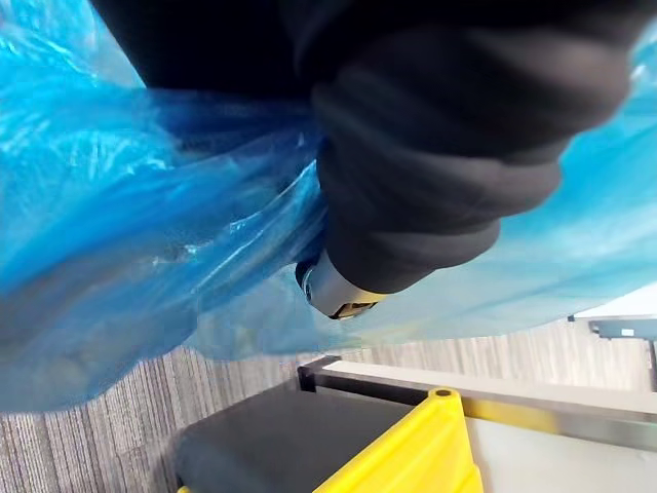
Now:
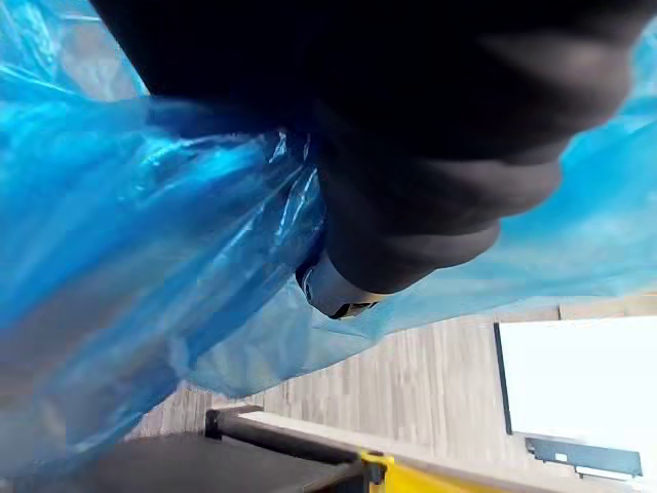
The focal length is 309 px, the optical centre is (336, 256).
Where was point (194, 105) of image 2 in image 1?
on the gripper
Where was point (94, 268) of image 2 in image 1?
[270, 338]
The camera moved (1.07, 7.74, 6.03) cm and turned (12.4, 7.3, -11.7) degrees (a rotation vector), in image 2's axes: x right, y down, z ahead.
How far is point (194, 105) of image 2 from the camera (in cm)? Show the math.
Same point in image 1: it moves with the camera, so can't triangulate
Depth: about 8.4 cm
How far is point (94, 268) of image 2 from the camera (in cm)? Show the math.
Same point in image 1: (270, 338)
Lens distortion: small
Corrected for the turn = (270, 338) rotated by (-12.4, -7.3, 11.7) degrees = (195, 398)
Parallax in y = 398 - 268 = 130 px
Pixels from centre = 398 - 256 = 142 px
Depth = (focal length * move down - pixels from centre * move ahead) / parallax = (309 * 7.74 - 142 * 6.03) / 130 = (2391.66 - 856.26) / 130 = 1535.4 / 130 = 11.8 cm
